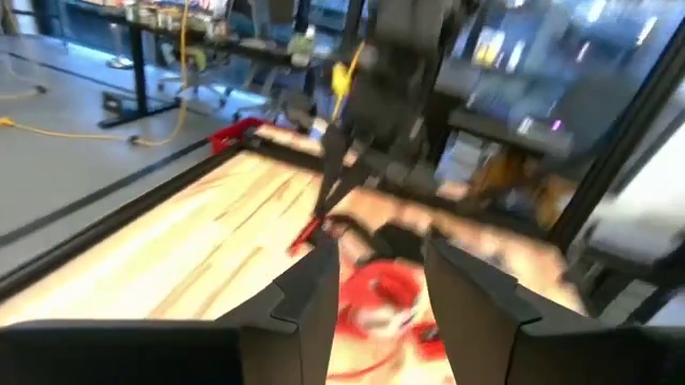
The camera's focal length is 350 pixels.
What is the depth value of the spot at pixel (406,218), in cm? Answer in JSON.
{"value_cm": 70.8}
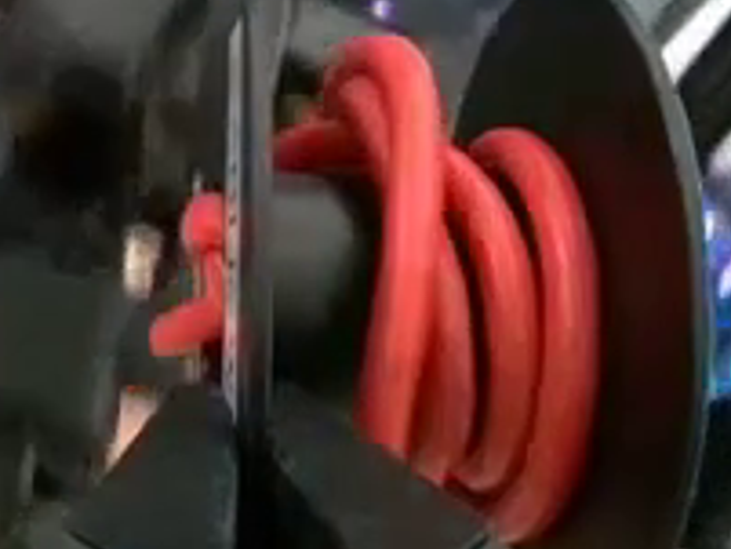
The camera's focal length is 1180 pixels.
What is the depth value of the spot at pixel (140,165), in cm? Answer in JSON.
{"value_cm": 28.1}
